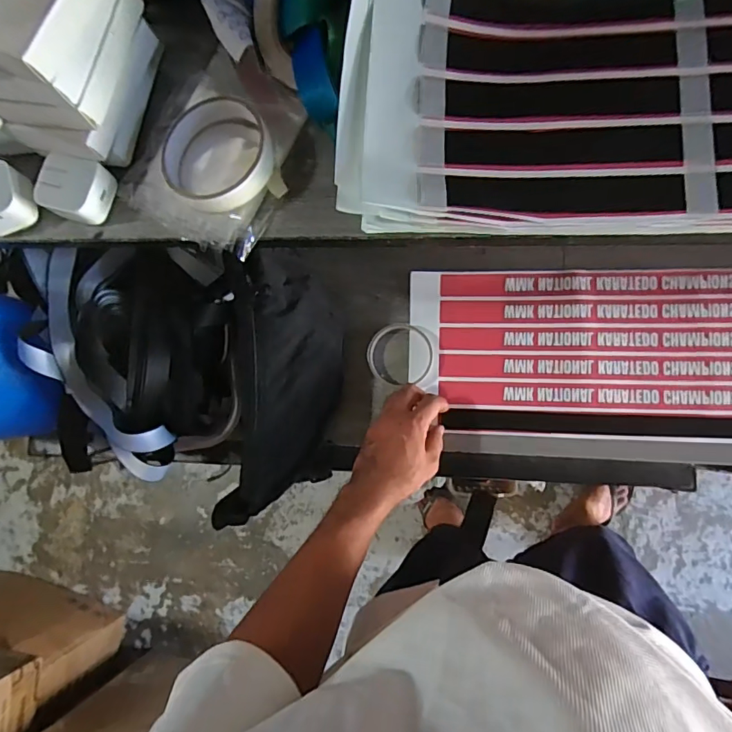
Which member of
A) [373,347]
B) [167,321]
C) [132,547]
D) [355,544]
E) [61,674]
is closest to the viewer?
[355,544]

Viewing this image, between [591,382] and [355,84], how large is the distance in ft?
1.467

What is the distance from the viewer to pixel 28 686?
1085mm

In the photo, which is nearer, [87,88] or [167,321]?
[87,88]

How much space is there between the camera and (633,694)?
0.283m

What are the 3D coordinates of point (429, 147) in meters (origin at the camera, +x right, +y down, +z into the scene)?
(0.043, -0.150, 0.326)

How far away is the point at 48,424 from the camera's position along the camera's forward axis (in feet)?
2.081

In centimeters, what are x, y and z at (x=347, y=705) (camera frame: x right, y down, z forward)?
(-1.1, 20.3, 28.6)

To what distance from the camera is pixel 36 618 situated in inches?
53.20

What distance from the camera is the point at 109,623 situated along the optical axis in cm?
147.8

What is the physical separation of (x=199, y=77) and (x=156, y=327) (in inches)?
10.66

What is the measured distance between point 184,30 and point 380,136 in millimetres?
198

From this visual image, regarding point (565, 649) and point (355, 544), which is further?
point (355, 544)

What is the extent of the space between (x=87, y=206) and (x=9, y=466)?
1.715 metres

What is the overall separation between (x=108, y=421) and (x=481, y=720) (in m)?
0.495

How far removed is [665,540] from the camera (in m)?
1.285

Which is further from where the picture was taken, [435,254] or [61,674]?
[61,674]

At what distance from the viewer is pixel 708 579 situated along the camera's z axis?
4.135ft

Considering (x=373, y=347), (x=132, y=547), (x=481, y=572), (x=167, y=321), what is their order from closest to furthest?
(x=481, y=572)
(x=167, y=321)
(x=373, y=347)
(x=132, y=547)

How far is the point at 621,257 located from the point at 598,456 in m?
0.254

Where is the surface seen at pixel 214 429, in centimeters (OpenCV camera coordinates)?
(-19.6, 8.2, 61.9)

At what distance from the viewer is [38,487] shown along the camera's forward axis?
1606mm

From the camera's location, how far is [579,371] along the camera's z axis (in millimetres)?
599
